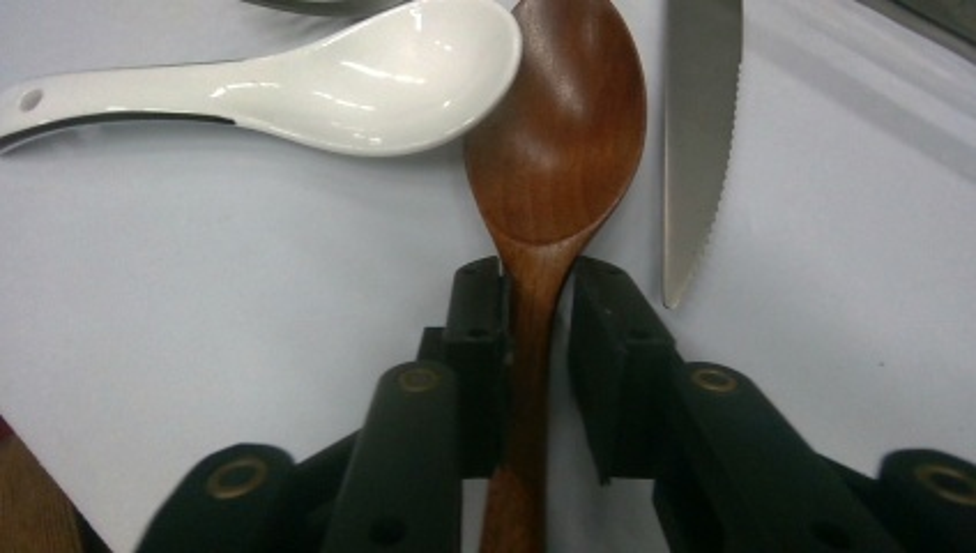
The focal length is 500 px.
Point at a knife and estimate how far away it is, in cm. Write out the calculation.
Pixel: (696, 127)
Edge pixels: (664, 154), (728, 154)
Size in pixels = 728 − 664 = 64 px
Actual size ≈ 1.6 cm
Depth = focal length × actual size ÷ size in pixels = 500 × 1.6 ÷ 64 = 12.5 cm
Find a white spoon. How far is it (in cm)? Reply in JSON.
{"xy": [369, 74], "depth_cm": 12.0}
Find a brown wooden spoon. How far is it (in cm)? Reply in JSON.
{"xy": [558, 139], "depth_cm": 10.1}
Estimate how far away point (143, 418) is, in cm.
11.1
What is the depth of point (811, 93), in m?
0.13
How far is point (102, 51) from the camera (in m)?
0.14
